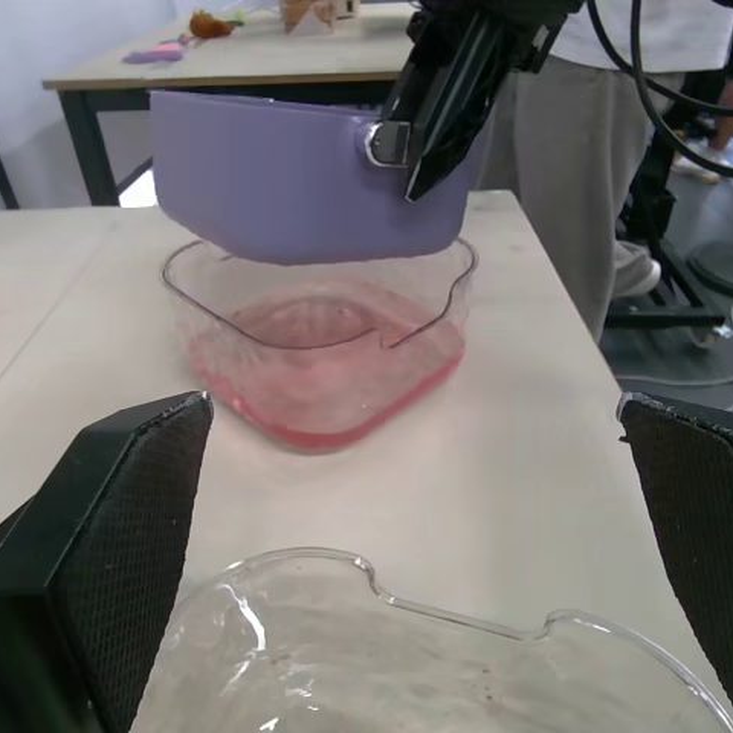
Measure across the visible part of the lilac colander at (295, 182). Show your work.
True span ~ 15.7 cm
Edges: (154, 169), (467, 200)
Span in pixels = sqrt((467 - 154)**2 + (200 - 169)**2) = 315 px
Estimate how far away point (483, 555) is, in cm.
26.6
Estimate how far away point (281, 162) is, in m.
0.240
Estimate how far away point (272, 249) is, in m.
0.257
